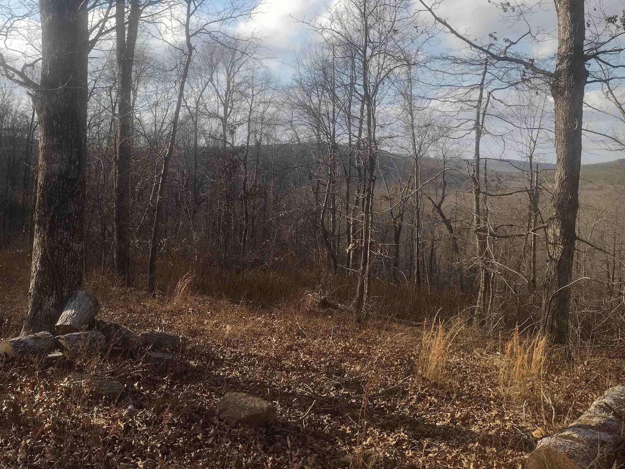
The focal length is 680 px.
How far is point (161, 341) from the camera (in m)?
6.08
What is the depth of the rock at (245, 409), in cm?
410.0
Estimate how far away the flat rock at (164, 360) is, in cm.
520.0
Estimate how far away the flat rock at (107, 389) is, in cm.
450.0
